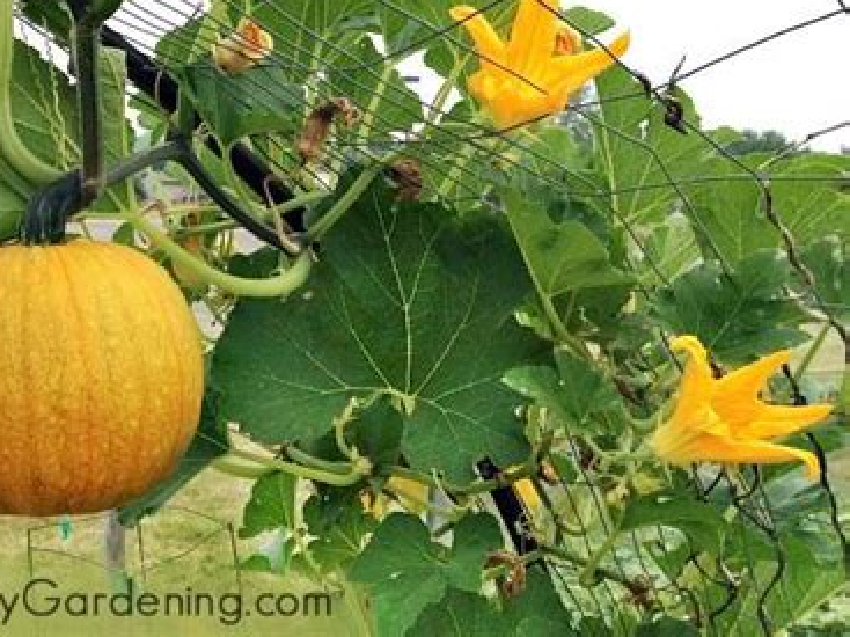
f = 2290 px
foreground pick, the green leaf @ column 390, row 337 vs the orange pumpkin: orange pumpkin
estimated 3D distance, the point at column 459, row 318 to the pumpkin stem @ column 77, row 195 (metres): 0.3
sensor-to-squash blossom @ column 730, row 415 distance (metres): 1.5
range the squash blossom @ column 730, row 415 to the green leaf @ column 390, row 337 (metres): 0.3
camera depth of the pumpkin stem @ column 77, row 195 (metres): 1.4
depth at the point at column 394, row 251 (metres): 1.6
lens-to-point at column 475, row 411 distance (metres): 1.6
